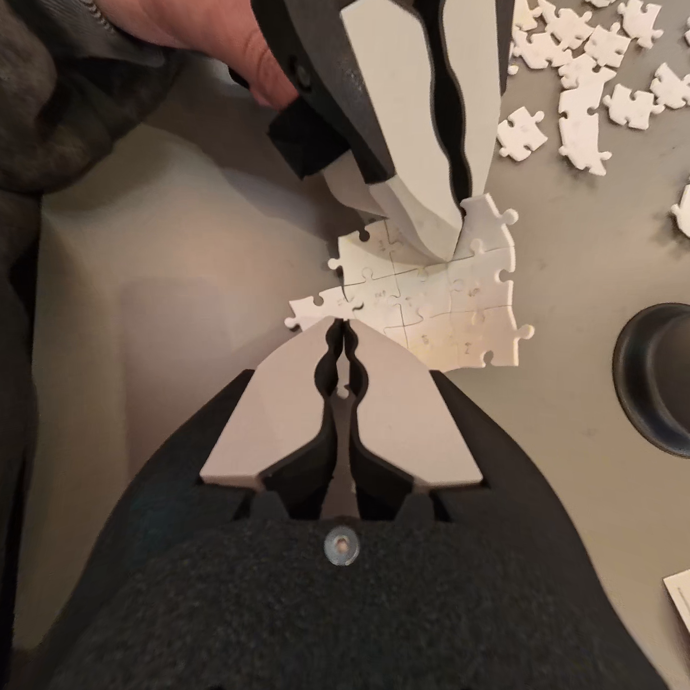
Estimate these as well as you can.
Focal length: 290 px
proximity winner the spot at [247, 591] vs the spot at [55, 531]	The spot at [247, 591].
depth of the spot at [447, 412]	0.080 m.
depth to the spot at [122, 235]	0.153 m.
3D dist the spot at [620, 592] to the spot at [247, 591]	0.214 m.
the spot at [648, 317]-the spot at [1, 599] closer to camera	The spot at [1, 599].
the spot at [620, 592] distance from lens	0.153 m.
